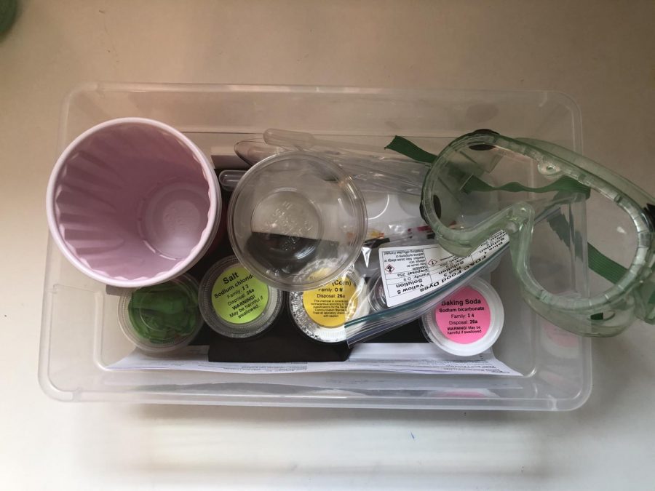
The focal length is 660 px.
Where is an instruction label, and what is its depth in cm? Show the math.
Pixel: (428, 267)
Opposite edges: (383, 281), (508, 242)
Size in pixels = sqrt((508 - 383)^2 + (281 - 242)^2) = 131 px
Physical size: about 8.1 cm
Distance = focal length * physical size / size in pixels = 660 * 8.1 / 131 = 40.8 cm
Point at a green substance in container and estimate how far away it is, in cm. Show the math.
Pixel: (164, 312)
Opposite edges: (129, 318), (197, 305)
Size in pixels = sqrt((197 - 129)^2 + (318 - 305)^2) = 69 px
Physical size: about 4.3 cm
Distance = focal length * physical size / size in pixels = 660 * 4.3 / 69 = 41.1 cm
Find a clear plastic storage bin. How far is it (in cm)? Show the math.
Pixel: (340, 118)
Opposite edges: (47, 254), (580, 254)
Size in pixels = 580 - 47 = 533 px
Physical size: about 33.2 cm
Distance = focal length * physical size / size in pixels = 660 * 33.2 / 533 = 41.1 cm
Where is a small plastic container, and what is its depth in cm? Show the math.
Pixel: (296, 220)
Opposite edges: (228, 210), (366, 229)
Size in pixels = sqrt((366 - 228)^2 + (229 - 210)^2) = 139 px
Physical size: about 8.8 cm
Distance = focal length * physical size / size in pixels = 660 * 8.8 / 139 = 41.8 cm
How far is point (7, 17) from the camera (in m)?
0.441
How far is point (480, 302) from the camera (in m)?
0.414
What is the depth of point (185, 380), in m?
0.402
